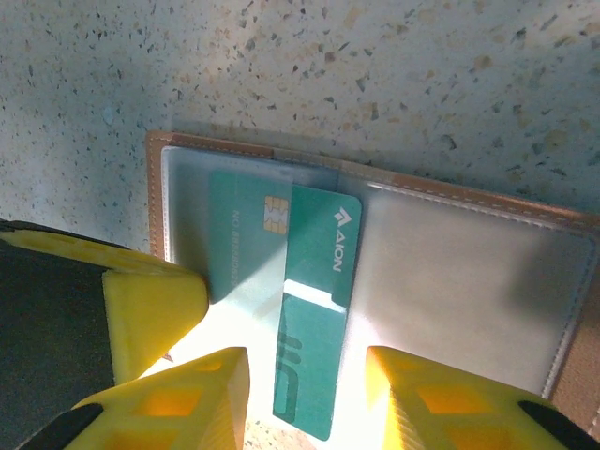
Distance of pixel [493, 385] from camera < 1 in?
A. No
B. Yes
A
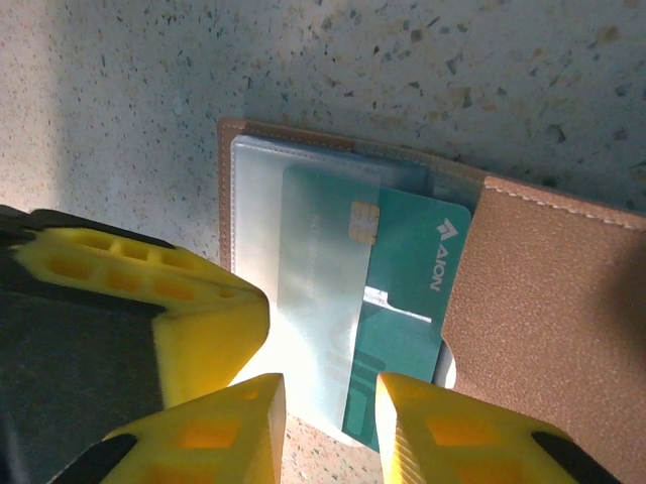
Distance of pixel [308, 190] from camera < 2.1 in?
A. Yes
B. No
B
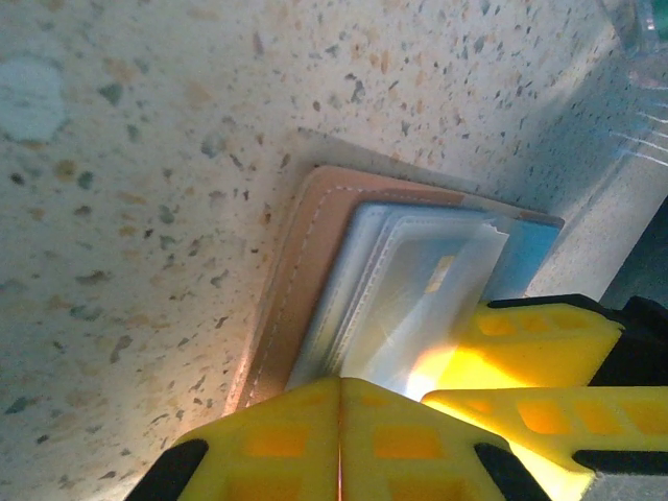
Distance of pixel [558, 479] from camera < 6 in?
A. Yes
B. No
A
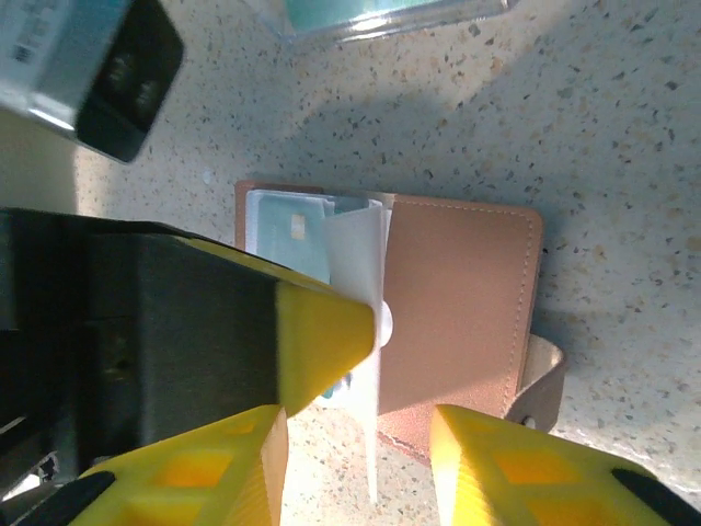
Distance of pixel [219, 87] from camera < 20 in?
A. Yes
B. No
A
